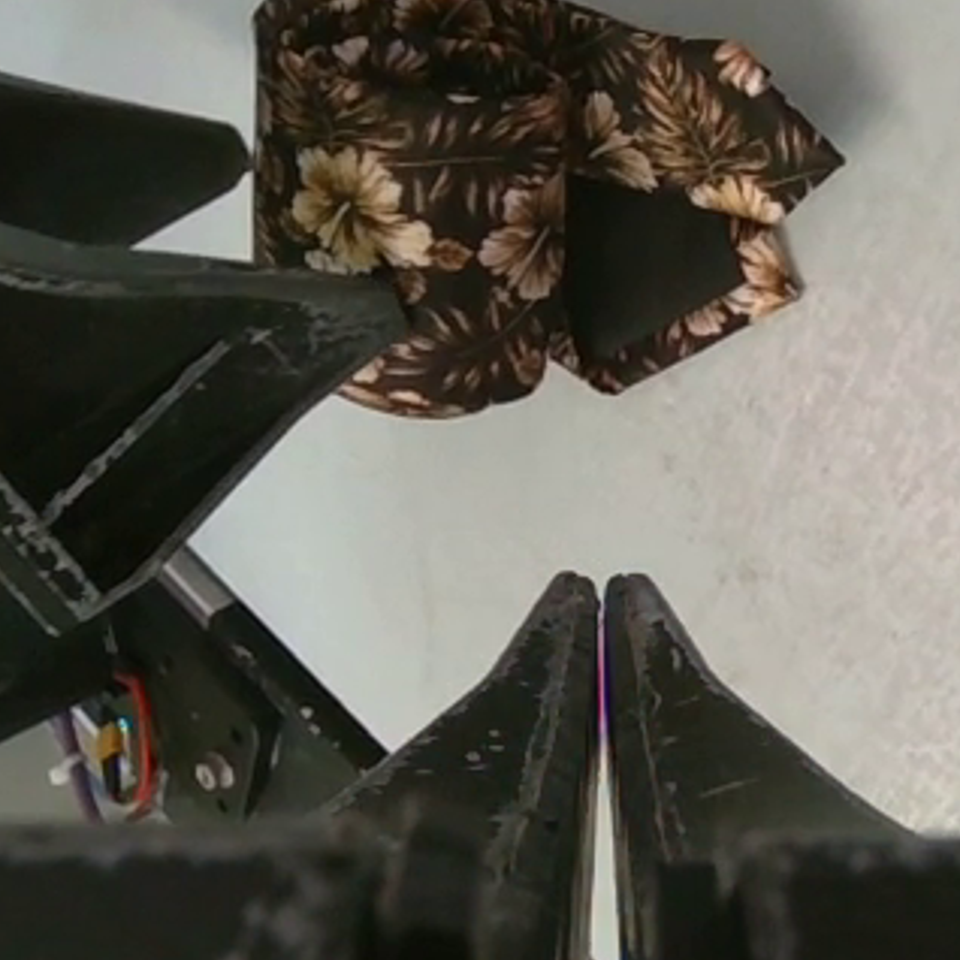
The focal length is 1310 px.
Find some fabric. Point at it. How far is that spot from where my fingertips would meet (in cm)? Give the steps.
Where the fingertips would meet: pixel (596, 596), depth ≈ 14.9 cm
Fabric: pixel (541, 164), depth ≈ 25.4 cm
Forward = object depth - fingertip depth = 25.4 - 14.9 = 10.5 cm
Right of the fingertips ≈ -1.1 cm
Down from the fingertips ≈ -7.2 cm
Distance = √(forward² + right² + down²) = √(10.5² + (-1.1)² + (-7.2)²) = 12.8 cm
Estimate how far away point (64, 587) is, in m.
0.22
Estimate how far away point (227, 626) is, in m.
0.44
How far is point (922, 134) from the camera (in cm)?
23.4
